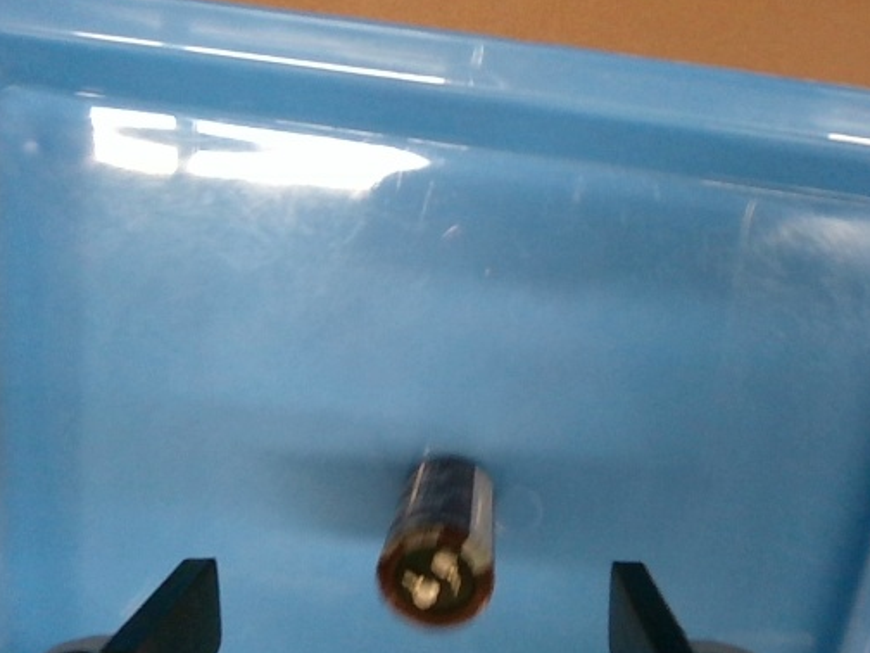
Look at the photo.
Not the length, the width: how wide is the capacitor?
Roughly 2.7 centimeters
